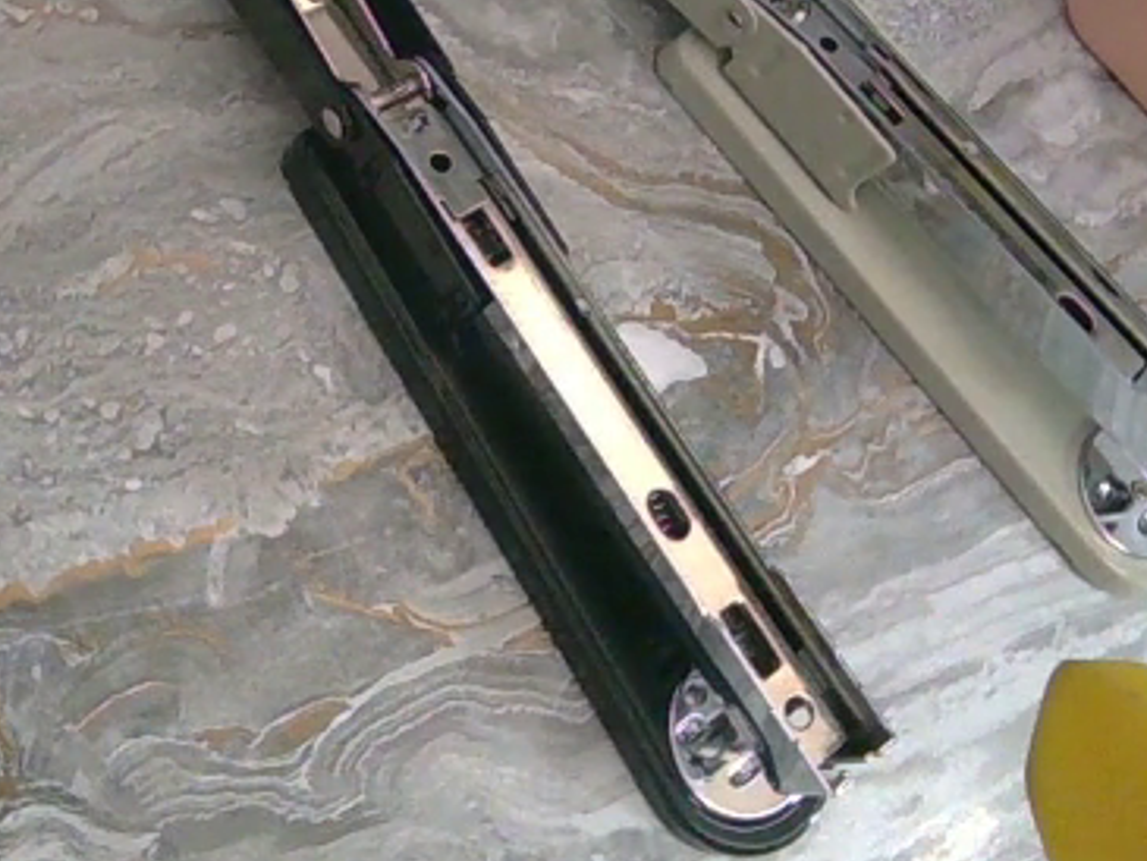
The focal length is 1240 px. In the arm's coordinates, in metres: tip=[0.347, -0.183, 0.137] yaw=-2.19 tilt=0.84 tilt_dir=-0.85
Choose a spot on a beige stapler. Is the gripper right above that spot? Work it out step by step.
Beige stapler: at (799, 111)
Where the gripper would land: (244, 734)
Gap right in the image ~ 0.103 m
Gap up in the image ~ 0.118 m
Image right, in the arm's axes = (cos(yaw), sin(yaw)) = (cos(-2.19), sin(-2.19)) = (-0.580, -0.814)
Image up, in the arm's axes = (-sin(yaw), cos(yaw)) = (0.814, -0.580)
Move = gap right * image right + gap up * image up = 0.103 * (-0.580, -0.814) + 0.118 * (0.814, -0.580) = (0.036, -0.152) m
New position = tip + move = (0.347, -0.183) + (0.036, -0.152) = (0.383, -0.335) m
Length of the move = sqrt(0.036**2 + (-0.152)**2) = 0.156 m
Lined up (within 0.02 m)? 0.156 >= 0.02, so no
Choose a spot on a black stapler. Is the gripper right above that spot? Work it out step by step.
Black stapler: at (450, 268)
Where the gripper would land: (244, 734)
Gap right in the image ~ 0.028 m
Gap up in the image ~ 0.074 m
Image right, in the arm's axes = (cos(yaw), sin(yaw)) = (cos(-2.19), sin(-2.19)) = (-0.580, -0.814)
Image up, in the arm's axes = (-sin(yaw), cos(yaw)) = (0.814, -0.580)
Move = gap right * image right + gap up * image up = 0.028 * (-0.580, -0.814) + 0.074 * (0.814, -0.580) = (0.044, -0.066) m
New position = tip + move = (0.347, -0.183) + (0.044, -0.066) = (0.391, -0.249) m
Length of the move = sqrt(0.044**2 + (-0.066)**2) = 0.079 m
Lined up (within 0.02 m)? 0.079 >= 0.02, so no
